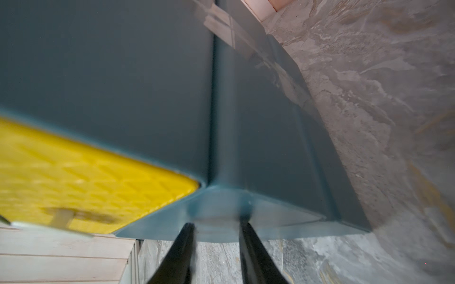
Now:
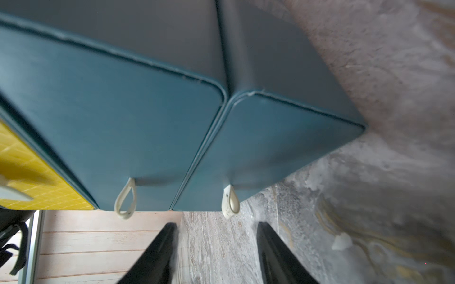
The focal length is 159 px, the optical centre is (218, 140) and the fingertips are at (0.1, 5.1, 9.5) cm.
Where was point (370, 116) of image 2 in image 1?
[370, 219]
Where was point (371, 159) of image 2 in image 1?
[367, 248]
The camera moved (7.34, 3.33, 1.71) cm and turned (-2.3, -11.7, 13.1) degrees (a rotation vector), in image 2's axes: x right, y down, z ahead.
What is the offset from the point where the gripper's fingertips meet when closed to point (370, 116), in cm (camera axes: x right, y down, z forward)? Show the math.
In image 1: (370, 219)
Lens distortion: small
With the camera's turn undone = (370, 219) rotated by (2.3, 11.7, -13.1) degrees = (464, 182)
Disparity in x = 464 − 370 = 94 px
Pixels from centre = 464 − 218 = 246 px
Depth = (focal length × move right − pixels from centre × move ahead) / disparity = (159 × 7.34 − 246 × 1.71) / 94 = (1167.06 − 420.66) / 94 = 746.4 / 94 = 7.9 cm
Right of the camera = (x − centre x) × depth / focal length = (370 − 218) × 7.9 / 159 = 7.6 cm
Down from the camera = (y − centre y) × depth / focal length = (116 − 140) × 7.9 / 159 = -1.2 cm
From the fingertips = (right, down, depth) − fingertips = (7.6, -1.2, 7.9) − (0.1, 5.1, 9.5) = (7.5, -6.3, -1.6) cm
Between the fingers? no
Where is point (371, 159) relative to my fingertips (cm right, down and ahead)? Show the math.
In image 1: (367, 248)
Lens distortion: small
With the camera's turn undone = (367, 248) rotated by (2.3, 11.7, -13.1) degrees = (466, 218)
Disparity in x = 466 − 371 = 95 px
Pixels from centre = 466 − 218 = 248 px
Depth = (focal length × move right − pixels from centre × move ahead) / disparity = (159 × 7.34 − 248 × 1.71) / 95 = (1167.06 − 424.08) / 95 = 742.98 / 95 = 7.8 cm
Right of the camera = (x − centre x) × depth / focal length = (371 − 218) × 7.8 / 159 = 7.5 cm
Down from the camera = (y − centre y) × depth / focal length = (159 − 140) × 7.8 / 159 = 0.9 cm
From the fingertips = (right, down, depth) − fingertips = (7.5, 0.9, 7.8) − (0.1, 5.1, 9.5) = (7.4, -4.2, -1.7) cm
Between the fingers? no
